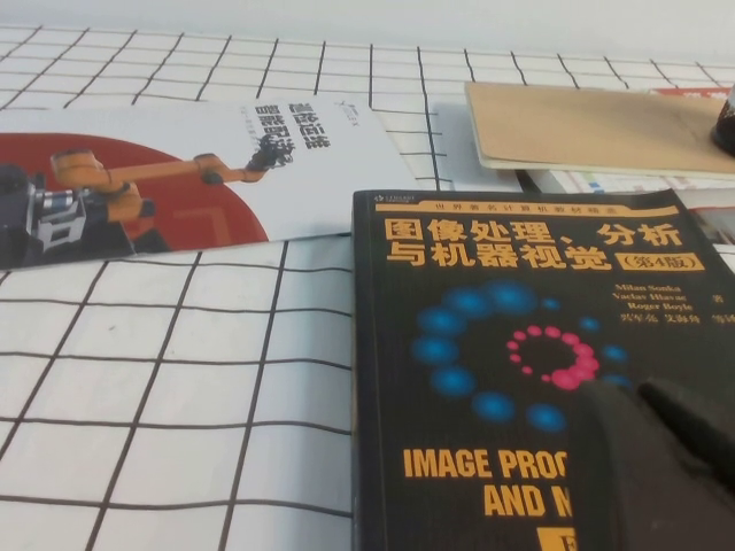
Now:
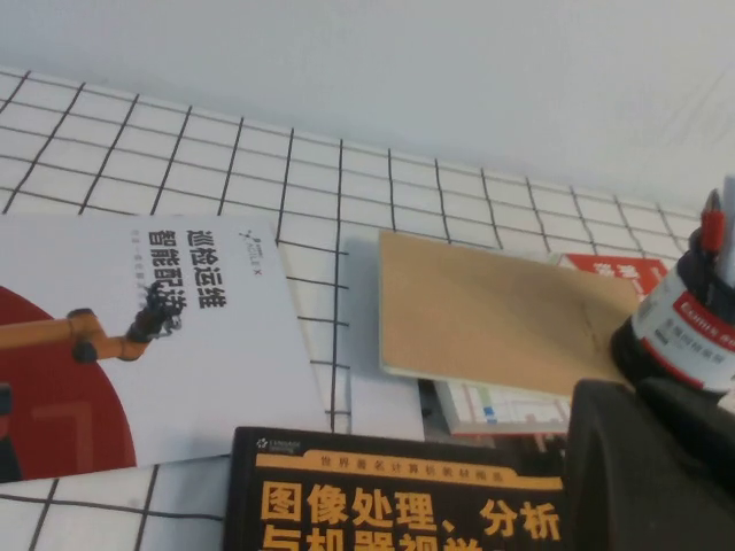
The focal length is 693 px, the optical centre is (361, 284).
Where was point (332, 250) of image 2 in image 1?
[422, 113]
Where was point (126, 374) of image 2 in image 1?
[250, 190]
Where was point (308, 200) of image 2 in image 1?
[394, 84]
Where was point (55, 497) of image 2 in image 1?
[201, 262]
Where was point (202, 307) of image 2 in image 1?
[309, 148]
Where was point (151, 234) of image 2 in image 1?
[257, 108]
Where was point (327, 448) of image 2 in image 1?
[440, 199]
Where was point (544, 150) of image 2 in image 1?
[618, 24]
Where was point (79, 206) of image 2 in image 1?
[193, 100]
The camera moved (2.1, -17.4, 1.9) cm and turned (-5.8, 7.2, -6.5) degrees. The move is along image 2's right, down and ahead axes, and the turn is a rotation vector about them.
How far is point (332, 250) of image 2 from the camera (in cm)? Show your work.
In image 1: (422, 113)
Lens distortion: small
Corrected for the turn = (422, 113) rotated by (5.8, -7.2, 6.5) degrees = (359, 41)
Parallax in y = 41 - 250 = -209 px
Pixels from centre = 41 - 284 = -243 px
Depth = (focal length × move down - pixels from centre × move ahead) / parallax = (693 × (-17.4) - (-243) × 1.9) / (-209) = (-12058.2 - (-461.7)) / (-209) = -11596.5 / (-209) = 55.5 cm
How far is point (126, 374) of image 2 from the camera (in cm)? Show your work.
In image 1: (250, 190)
Lens distortion: small
Corrected for the turn = (250, 190) rotated by (5.8, -7.2, 6.5) degrees = (171, 96)
Parallax in y = 96 - 374 = -278 px
Pixels from centre = 96 - 284 = -188 px
Depth = (focal length × move down - pixels from centre × move ahead) / parallax = (693 × (-17.4) - (-188) × 1.9) / (-278) = (-12058.2 - (-357.2)) / (-278) = -11701 / (-278) = 42.1 cm
